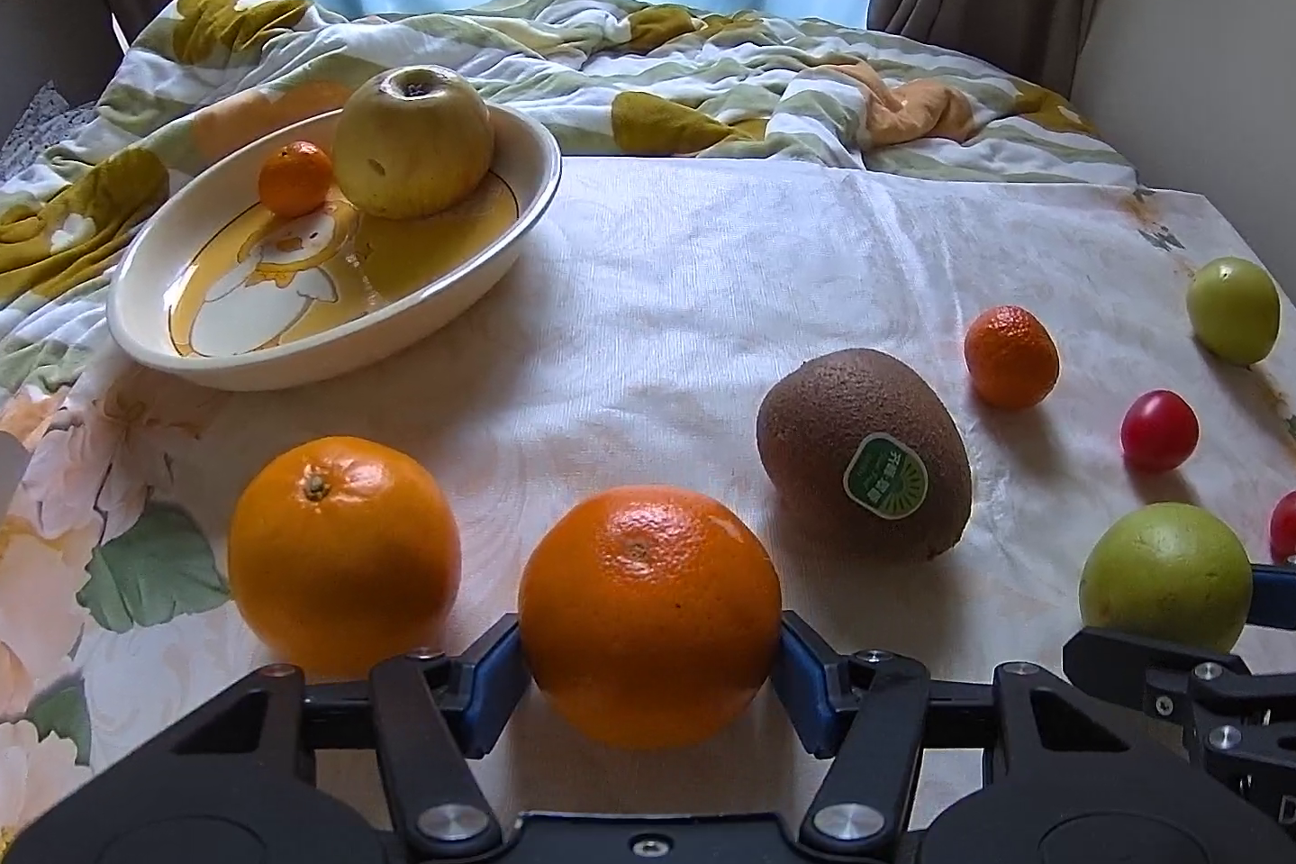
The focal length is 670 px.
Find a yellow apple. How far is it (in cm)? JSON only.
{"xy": [412, 136], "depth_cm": 22.6}
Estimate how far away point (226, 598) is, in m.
0.165
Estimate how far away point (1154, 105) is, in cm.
77.9
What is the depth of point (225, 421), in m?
0.202
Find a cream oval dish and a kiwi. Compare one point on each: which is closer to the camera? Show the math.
Cream oval dish: at (227, 295), depth ~ 23.7 cm
Kiwi: at (863, 450), depth ~ 15.5 cm
Depths: 15.5 < 23.7
Closer to the camera: kiwi
